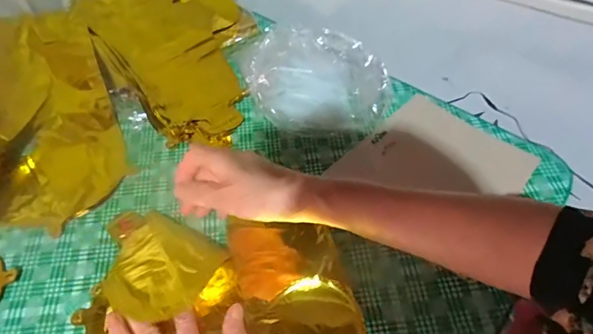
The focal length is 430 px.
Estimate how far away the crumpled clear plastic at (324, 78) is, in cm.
57.2
